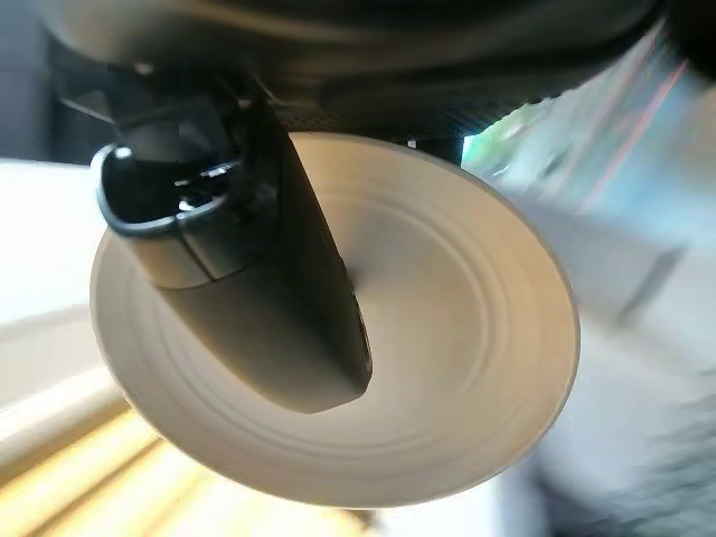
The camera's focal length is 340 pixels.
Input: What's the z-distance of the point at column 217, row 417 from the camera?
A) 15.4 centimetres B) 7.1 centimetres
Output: A
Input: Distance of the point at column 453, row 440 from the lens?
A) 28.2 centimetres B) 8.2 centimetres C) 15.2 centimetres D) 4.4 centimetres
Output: C
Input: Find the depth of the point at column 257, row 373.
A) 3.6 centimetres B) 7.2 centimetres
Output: B
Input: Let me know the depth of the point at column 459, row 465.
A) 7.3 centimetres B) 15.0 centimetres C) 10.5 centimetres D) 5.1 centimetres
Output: B
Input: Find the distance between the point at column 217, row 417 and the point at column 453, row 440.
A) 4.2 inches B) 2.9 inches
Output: A
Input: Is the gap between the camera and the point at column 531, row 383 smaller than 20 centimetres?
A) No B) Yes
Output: B
